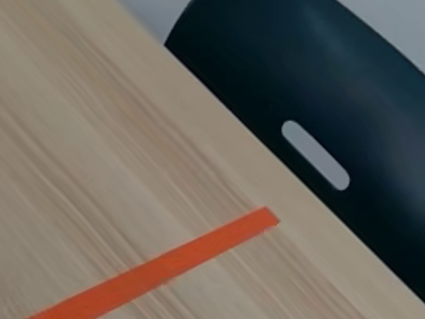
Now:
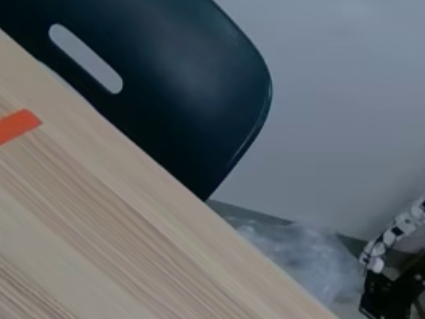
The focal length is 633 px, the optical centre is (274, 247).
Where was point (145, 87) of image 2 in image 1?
[372, 185]
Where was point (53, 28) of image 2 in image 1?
[286, 124]
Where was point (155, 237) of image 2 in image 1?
out of view
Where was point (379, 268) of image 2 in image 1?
out of view
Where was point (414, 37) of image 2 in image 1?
out of view
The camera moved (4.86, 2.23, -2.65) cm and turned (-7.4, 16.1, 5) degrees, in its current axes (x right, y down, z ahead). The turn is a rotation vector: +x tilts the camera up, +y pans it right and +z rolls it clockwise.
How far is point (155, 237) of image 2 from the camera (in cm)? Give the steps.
In image 1: out of view, so can't triangulate
Depth ≈ 51.8 cm
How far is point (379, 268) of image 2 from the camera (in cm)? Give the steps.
In image 1: out of view, so can't triangulate
Depth ≈ 191.1 cm
